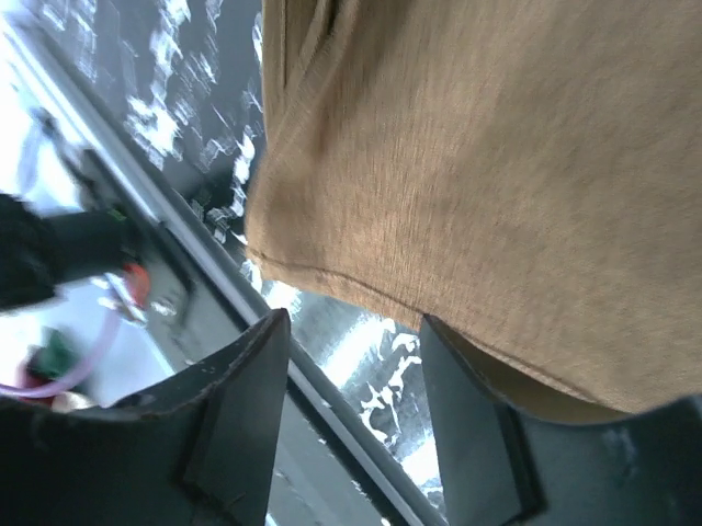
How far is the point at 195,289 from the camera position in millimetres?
338

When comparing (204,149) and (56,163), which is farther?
(56,163)

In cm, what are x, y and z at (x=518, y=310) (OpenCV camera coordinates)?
(6.6, 1.7, 17.3)

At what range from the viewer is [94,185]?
38.7cm

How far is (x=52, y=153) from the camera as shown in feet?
1.478

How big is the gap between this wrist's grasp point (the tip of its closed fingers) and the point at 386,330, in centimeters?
8.0

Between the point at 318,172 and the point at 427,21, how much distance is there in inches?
3.47

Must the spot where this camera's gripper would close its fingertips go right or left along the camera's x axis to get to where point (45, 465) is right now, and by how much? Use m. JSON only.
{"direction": "left", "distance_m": 0.021}

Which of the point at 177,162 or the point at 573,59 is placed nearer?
the point at 573,59

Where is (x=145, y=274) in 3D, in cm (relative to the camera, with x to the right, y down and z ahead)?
(-18.2, 0.6, 37.1)

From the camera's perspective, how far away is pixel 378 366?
236 mm

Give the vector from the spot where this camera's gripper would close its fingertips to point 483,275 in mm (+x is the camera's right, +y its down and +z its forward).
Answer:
(55, -16, 30)

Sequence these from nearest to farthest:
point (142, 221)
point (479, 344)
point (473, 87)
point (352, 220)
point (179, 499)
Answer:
1. point (179, 499)
2. point (473, 87)
3. point (479, 344)
4. point (352, 220)
5. point (142, 221)

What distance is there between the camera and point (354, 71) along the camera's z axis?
19.6cm

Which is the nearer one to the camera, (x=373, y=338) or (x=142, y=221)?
(x=373, y=338)

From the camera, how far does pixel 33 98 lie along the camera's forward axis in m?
0.461

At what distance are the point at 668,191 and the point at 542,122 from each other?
0.149 ft

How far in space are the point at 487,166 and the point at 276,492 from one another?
0.460 ft

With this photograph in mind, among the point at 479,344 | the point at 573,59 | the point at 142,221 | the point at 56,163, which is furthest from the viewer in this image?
the point at 56,163

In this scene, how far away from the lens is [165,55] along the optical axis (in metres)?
0.291

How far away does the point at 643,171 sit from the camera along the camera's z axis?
13.7 centimetres

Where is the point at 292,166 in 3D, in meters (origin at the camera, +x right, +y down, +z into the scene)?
(-0.034, -0.055, 0.231)

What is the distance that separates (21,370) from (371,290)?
2.049 ft

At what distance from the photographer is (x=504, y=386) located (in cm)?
8.3

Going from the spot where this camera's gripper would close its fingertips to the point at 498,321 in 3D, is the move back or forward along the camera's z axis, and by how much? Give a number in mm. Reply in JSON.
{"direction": "forward", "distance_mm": 30}

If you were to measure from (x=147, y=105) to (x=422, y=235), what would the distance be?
250 millimetres
